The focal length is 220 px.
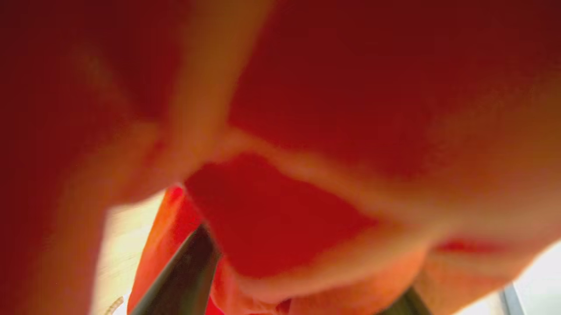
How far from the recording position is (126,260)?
0.543 meters

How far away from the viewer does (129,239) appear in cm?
59.9

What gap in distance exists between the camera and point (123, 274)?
51.2cm
